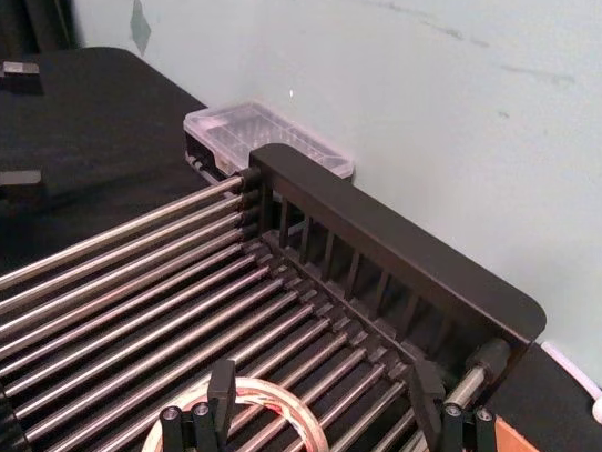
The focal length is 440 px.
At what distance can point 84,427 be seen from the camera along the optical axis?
9.05 inches

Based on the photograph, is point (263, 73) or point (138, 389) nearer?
point (138, 389)

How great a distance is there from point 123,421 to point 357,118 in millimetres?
282

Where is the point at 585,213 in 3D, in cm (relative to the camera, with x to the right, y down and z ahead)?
(16.8, -0.7, 25.4)

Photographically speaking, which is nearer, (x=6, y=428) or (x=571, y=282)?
(x=6, y=428)

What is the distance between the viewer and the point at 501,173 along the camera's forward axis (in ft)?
0.940

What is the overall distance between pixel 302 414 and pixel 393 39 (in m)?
0.258

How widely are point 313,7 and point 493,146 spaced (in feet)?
0.627

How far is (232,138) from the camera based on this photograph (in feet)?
1.328

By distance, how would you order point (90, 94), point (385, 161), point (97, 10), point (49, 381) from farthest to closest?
point (97, 10) → point (90, 94) → point (385, 161) → point (49, 381)

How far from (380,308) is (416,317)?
0.029 metres

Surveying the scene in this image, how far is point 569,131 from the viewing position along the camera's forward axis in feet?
0.803

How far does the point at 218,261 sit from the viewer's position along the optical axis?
0.333m

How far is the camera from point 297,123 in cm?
43.8

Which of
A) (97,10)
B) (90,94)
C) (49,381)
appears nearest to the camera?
(49,381)

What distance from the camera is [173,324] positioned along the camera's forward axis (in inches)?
11.24

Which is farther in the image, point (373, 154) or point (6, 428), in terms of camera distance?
point (373, 154)

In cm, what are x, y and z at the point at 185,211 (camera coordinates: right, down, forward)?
(-8.3, -1.0, 31.8)

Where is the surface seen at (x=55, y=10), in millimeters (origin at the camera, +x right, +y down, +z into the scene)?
(-491, -432, 894)

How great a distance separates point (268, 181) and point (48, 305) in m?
0.158

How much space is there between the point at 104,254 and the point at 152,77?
45.1 centimetres

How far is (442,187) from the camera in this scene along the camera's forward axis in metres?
0.328

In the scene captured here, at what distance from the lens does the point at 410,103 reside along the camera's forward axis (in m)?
0.323
